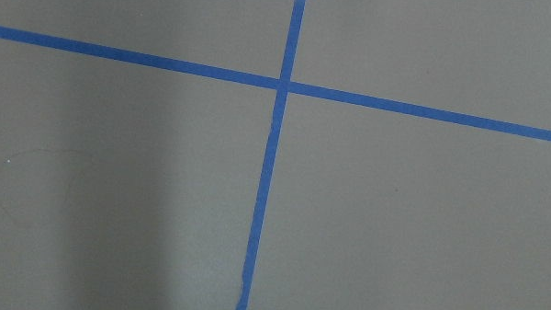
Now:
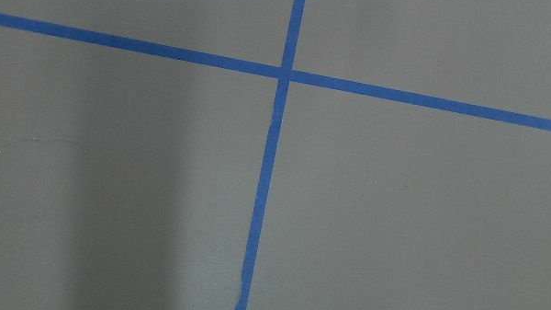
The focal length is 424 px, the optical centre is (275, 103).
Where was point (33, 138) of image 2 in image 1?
[41, 148]
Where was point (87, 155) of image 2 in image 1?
[94, 163]
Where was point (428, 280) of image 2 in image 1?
[416, 277]
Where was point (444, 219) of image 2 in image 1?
[432, 220]
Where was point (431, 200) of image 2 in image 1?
[419, 203]
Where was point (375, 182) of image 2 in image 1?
[367, 187]
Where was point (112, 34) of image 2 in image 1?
[117, 47]
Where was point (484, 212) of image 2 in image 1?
[468, 213]
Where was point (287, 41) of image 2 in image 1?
[285, 54]
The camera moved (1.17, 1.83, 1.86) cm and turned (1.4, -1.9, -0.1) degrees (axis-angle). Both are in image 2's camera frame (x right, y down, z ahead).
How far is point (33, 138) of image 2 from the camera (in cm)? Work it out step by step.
Same point in image 1: (41, 148)
Lens distortion: small
Corrected for the turn = (41, 148) rotated by (-1.4, 1.9, 0.1) degrees = (58, 157)
Parallax in x = 58 - 33 = 25 px
Pixels from centre = 58 - 275 = -217 px
Depth = (focal length · move right - pixels from centre · move ahead) / parallax = (424 · 1.17 - (-217) · 1.86) / 25 = (496.08 - (-403.62)) / 25 = 899.7 / 25 = 36.0 cm
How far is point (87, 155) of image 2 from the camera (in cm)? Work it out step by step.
Same point in image 1: (94, 163)
Lens distortion: small
Corrected for the turn = (94, 163) rotated by (-1.4, 1.9, 0.1) degrees = (110, 172)
Parallax in x = 110 - 87 = 23 px
Pixels from centre = 110 - 275 = -165 px
Depth = (focal length · move right - pixels from centre · move ahead) / parallax = (424 · 1.17 - (-165) · 1.86) / 23 = (496.08 - (-306.9)) / 23 = 802.98 / 23 = 34.9 cm
